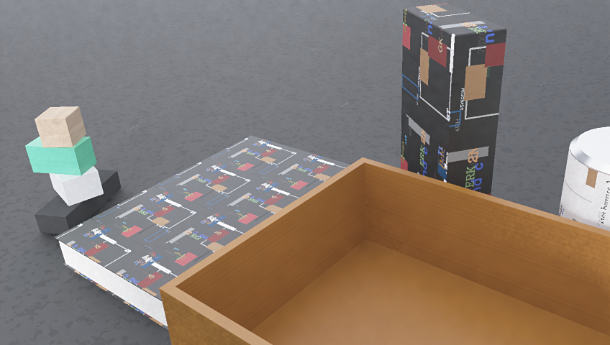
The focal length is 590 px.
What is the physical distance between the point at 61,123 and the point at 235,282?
0.803ft

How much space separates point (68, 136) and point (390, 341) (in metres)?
0.33

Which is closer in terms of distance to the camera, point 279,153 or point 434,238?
point 434,238

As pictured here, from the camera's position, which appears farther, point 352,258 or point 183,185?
point 183,185

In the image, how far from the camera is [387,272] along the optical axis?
0.45 metres

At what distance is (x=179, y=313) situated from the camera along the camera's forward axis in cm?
33.2

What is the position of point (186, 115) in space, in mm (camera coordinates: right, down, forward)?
(-156, -75, 776)

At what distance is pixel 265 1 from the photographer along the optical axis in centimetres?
138.9

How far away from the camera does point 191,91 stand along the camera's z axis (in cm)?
85.8

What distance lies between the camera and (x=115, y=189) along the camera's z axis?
23.50 inches

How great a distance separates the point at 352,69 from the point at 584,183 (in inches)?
22.16

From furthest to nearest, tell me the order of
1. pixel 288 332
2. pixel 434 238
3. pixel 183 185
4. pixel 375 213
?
pixel 183 185
pixel 375 213
pixel 434 238
pixel 288 332

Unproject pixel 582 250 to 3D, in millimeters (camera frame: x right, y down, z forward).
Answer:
(174, 49, 368)

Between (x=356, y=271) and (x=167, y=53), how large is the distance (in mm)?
716

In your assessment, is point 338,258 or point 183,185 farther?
point 183,185

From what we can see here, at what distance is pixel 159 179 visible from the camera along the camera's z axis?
61.9 cm

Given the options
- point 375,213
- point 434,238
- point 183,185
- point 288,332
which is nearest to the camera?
point 288,332

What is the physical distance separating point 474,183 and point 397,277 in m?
0.09

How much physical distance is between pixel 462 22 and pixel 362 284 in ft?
0.66

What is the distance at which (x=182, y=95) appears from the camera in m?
0.85

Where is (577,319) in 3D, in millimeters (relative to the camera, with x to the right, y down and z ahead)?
(181, 97, 390)

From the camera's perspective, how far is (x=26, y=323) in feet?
1.41

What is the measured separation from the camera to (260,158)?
23.00 inches
